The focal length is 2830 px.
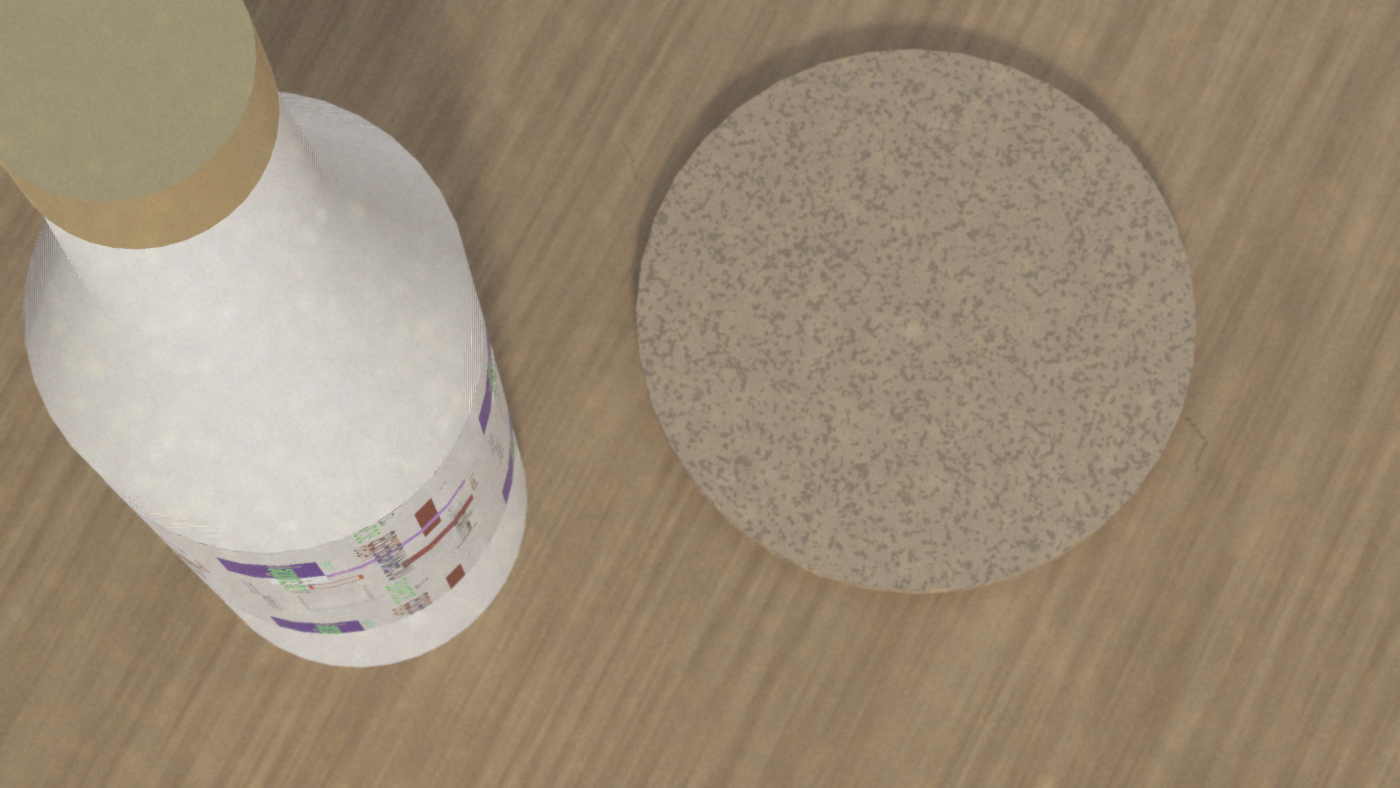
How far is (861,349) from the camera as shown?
51.7cm

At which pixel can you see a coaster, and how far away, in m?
(915, 321), 0.518 m

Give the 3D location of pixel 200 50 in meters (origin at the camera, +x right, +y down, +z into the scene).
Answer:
(-0.051, -0.035, 0.290)

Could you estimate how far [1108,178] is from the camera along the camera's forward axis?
525mm

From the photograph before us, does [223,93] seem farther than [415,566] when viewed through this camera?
No

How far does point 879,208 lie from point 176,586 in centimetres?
14.6

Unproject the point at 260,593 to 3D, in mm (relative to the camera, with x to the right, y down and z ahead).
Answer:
(-67, 31, 433)

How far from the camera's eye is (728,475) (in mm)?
512

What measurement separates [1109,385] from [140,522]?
17.8 cm

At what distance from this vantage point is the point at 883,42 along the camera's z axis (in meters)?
0.535

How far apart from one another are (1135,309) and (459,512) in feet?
0.490

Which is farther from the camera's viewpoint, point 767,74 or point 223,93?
point 767,74

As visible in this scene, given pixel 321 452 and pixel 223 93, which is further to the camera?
pixel 321 452

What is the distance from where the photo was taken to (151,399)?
35.1 cm

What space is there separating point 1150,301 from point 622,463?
0.332ft

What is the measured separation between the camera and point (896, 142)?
1.727 ft

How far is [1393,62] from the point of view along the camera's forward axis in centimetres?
53.5

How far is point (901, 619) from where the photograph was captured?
0.510 meters
